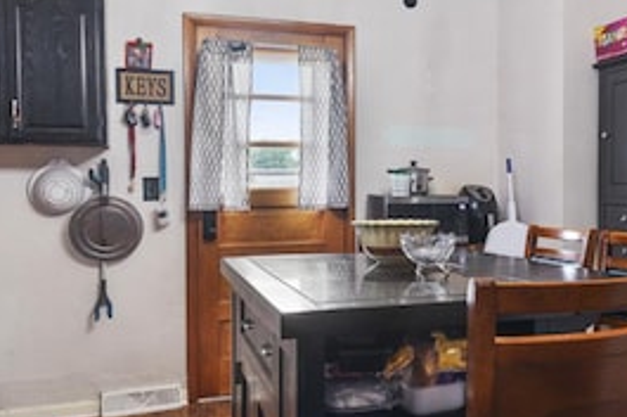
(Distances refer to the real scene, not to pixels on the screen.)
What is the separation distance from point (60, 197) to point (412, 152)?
1852 mm

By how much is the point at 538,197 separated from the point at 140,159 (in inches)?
82.8

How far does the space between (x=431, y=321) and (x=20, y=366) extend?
9.68 ft

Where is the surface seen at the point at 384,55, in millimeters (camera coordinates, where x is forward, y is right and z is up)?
(4100, 427, 879)

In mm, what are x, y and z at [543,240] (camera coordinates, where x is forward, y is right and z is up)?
(2248, 752, -104)

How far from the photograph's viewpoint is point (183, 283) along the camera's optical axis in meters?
3.92

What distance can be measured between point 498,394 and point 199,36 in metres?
3.29

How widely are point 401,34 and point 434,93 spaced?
0.39 meters

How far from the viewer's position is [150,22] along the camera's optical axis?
12.6 feet

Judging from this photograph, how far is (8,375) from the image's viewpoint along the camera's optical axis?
3.75 metres

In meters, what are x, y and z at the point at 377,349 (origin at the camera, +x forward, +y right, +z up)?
(1.63, 0.15, -0.32)

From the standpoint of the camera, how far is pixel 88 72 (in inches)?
137

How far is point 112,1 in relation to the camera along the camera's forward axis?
12.5ft

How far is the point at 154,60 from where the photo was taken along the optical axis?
12.6 feet

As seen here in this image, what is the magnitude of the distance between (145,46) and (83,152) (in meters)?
0.61

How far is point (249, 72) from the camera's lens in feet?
12.9

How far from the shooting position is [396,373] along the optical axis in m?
1.48

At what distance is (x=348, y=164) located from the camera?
13.2 feet

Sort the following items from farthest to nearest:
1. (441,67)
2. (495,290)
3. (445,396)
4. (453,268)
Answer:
(441,67) > (453,268) > (445,396) > (495,290)

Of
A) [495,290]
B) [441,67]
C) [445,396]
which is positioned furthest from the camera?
[441,67]

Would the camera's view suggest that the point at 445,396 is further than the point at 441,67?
No

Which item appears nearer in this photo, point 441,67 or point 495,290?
point 495,290
